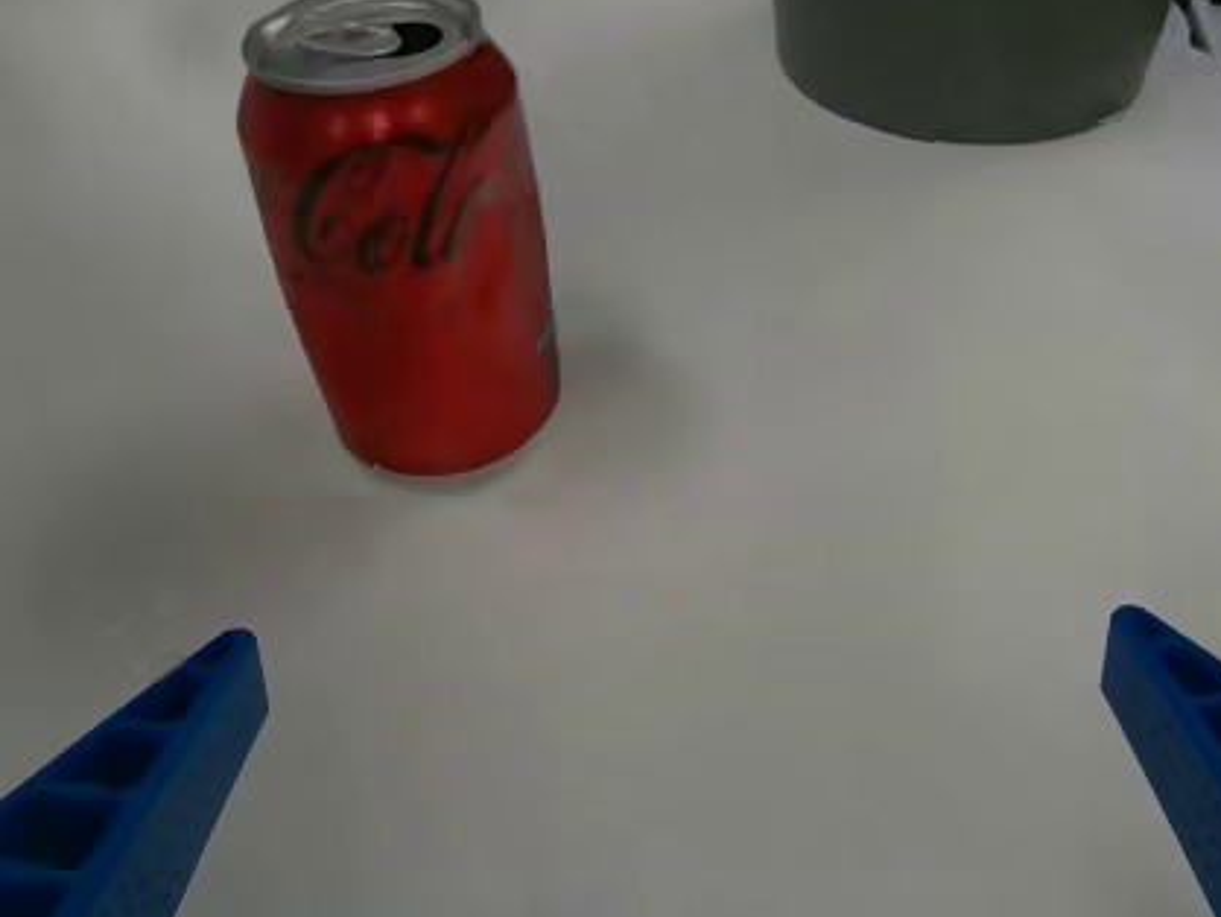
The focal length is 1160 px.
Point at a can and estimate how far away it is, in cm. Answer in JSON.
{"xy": [392, 170], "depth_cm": 25.7}
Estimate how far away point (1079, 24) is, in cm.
42.7
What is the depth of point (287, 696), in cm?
26.5
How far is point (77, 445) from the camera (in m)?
0.33
